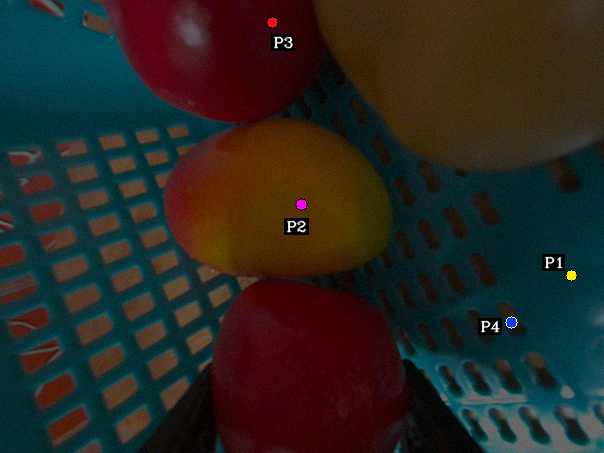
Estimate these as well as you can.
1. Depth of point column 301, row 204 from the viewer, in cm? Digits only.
7.4
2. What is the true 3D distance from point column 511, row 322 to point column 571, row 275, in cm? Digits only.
2.0
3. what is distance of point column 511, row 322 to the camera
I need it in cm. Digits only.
8.3
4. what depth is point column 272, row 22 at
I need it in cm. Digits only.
6.1
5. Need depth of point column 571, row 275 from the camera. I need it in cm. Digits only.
7.1
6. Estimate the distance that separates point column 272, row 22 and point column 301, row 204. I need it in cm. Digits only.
4.0
